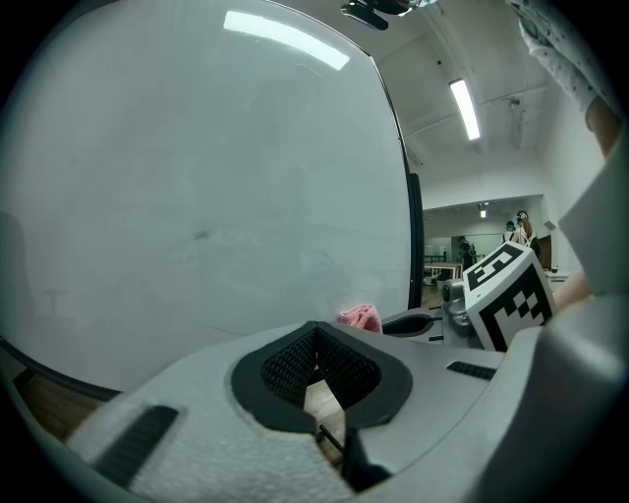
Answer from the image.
Please estimate how far pixel (262, 359) lies from pixel (300, 285).
[A] 12.4 centimeters
[B] 8.4 centimeters
B
how far away is pixel (227, 199) from pixel (190, 338)
[A] 5.8 centimeters
[B] 11.5 centimeters
[C] 8.2 centimeters
B
the depth at pixel (422, 141)?
[A] 229.5 centimeters
[B] 135.0 centimeters
[C] 390.1 centimeters
A
camera to pixel (414, 142) distance pls
[A] 424.6 centimeters
[B] 238.4 centimeters
B
farther from camera: pixel (300, 285) or pixel (177, 237)?
[A] pixel (300, 285)
[B] pixel (177, 237)
A
Please report the distance between the lens and pixel (262, 359).
[A] 6.0 centimeters
[B] 4.1 centimeters
[C] 2.7 centimeters
[D] 1.9 centimeters
A
please estimate depth for pixel (227, 199)
[A] 10.7 centimeters
[B] 16.5 centimeters
[C] 25.4 centimeters
A
What depth does the camera see pixel (190, 338) at?
[A] 2.1 centimeters
[B] 4.2 centimeters
[C] 8.5 centimeters
C
